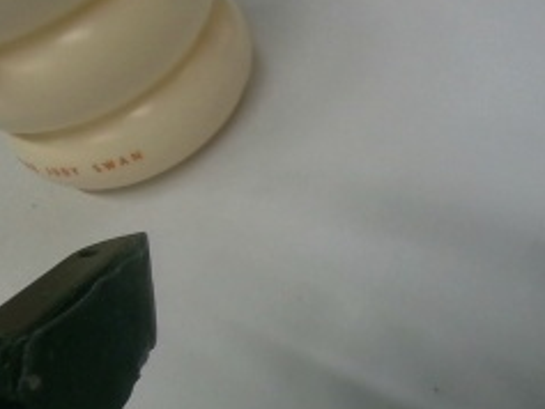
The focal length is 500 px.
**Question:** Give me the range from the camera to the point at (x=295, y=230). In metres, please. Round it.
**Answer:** 0.16 metres.

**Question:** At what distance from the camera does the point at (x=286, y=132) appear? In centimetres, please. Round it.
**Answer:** 19 centimetres.

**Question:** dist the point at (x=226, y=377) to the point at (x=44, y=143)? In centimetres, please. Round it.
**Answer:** 10 centimetres.

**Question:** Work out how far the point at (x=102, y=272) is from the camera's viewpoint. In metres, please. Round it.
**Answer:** 0.08 metres.

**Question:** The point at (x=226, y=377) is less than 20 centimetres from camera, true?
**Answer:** Yes.

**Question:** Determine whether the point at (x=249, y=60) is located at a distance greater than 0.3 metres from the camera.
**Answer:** No.

